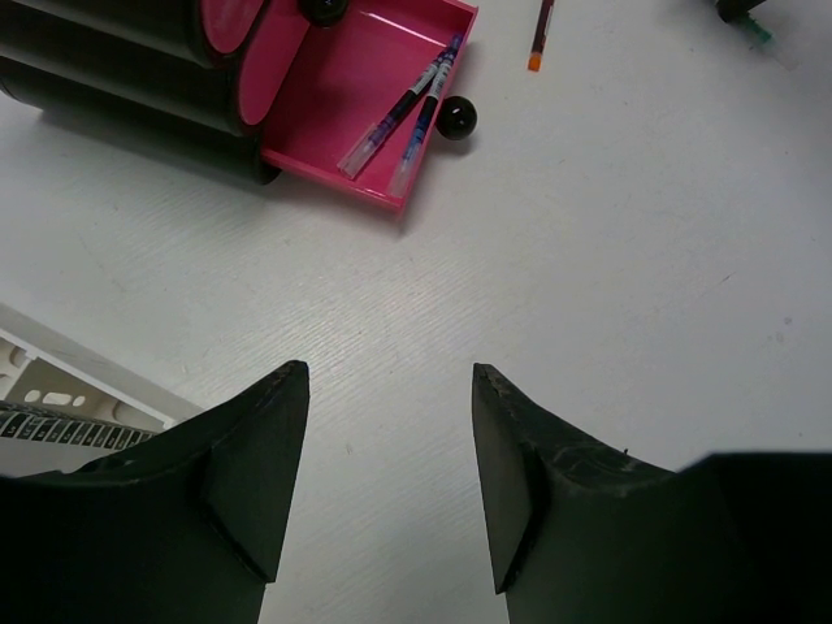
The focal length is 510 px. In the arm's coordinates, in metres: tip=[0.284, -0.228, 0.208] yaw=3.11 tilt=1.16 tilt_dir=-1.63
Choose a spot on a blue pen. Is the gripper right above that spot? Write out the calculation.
Blue pen: pixel (403, 174)
Spot straight below the gripper: (378, 421)
Error right in the picture ~ 0.014 m
Error up in the picture ~ 0.172 m
Picture right, in the arm's axes = (cos(yaw), sin(yaw)) = (cos(3.11), sin(3.11)) = (-1.000, 0.032)
Picture up, in the arm's axes = (-sin(yaw), cos(yaw)) = (-0.032, -1.000)
Move = error right * picture right + error up * picture up = 0.014 * (-1.000, 0.032) + 0.172 * (-0.032, -1.000) = (-0.020, -0.172) m
Target = tip + move = (0.284, -0.228) + (-0.020, -0.172) = (0.264, -0.400) m
Length of the move = sqrt((-0.020)**2 + (-0.172)**2) = 0.173 m
Lined up (within 0.02 m)? 0.173 >= 0.02, so no
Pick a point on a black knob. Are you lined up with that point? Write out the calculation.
Black knob: pixel (458, 113)
Spot straight below the gripper: (378, 421)
Error right in the picture ~ 0.051 m
Error up in the picture ~ 0.211 m
Picture right, in the arm's axes = (cos(yaw), sin(yaw)) = (cos(3.11), sin(3.11)) = (-1.000, 0.032)
Picture up, in the arm's axes = (-sin(yaw), cos(yaw)) = (-0.032, -1.000)
Move = error right * picture right + error up * picture up = 0.051 * (-1.000, 0.032) + 0.211 * (-0.032, -1.000) = (-0.058, -0.209) m
Target = tip + move = (0.284, -0.228) + (-0.058, -0.209) = (0.226, -0.437) m
Length of the move = sqrt((-0.058)**2 + (-0.209)**2) = 0.217 m
Lined up (within 0.02 m)? 0.217 >= 0.02, so no
